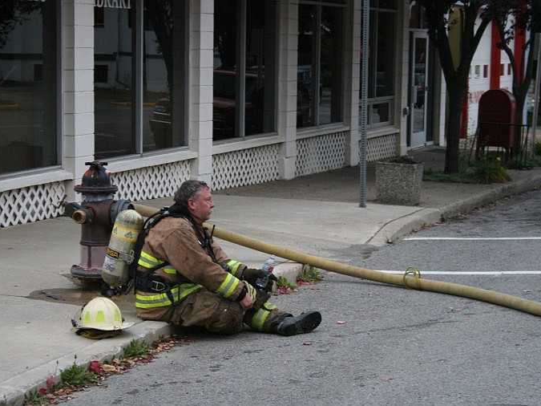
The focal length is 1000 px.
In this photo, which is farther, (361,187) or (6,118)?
(361,187)

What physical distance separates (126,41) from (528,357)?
785cm

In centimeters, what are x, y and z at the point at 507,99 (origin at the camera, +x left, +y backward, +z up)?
(-491, -2069, 213)

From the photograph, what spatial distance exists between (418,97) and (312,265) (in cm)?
1482

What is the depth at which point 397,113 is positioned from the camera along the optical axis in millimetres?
21662

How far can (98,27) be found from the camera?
1247cm

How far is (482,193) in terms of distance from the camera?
16.0 metres

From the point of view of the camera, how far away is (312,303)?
8.66 meters

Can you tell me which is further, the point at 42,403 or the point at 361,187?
the point at 361,187

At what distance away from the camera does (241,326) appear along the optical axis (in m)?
7.46

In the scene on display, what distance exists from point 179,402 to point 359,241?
5754mm

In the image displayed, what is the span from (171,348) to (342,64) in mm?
12624

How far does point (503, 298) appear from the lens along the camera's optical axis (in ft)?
27.2

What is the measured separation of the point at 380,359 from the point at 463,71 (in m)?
11.7

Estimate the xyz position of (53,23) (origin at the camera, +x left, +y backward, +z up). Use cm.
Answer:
(252, -1160, 208)

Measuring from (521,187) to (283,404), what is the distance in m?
13.0

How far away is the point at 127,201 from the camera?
8153 millimetres

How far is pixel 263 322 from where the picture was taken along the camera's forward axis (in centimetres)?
744

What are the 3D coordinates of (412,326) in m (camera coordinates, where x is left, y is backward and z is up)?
(-1.10, -7.73, -0.96)

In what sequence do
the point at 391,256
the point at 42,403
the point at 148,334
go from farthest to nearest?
the point at 391,256, the point at 148,334, the point at 42,403

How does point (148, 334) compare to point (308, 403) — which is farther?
point (148, 334)

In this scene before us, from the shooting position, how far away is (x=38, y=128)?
456 inches

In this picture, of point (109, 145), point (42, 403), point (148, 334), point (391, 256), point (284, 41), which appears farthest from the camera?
point (284, 41)
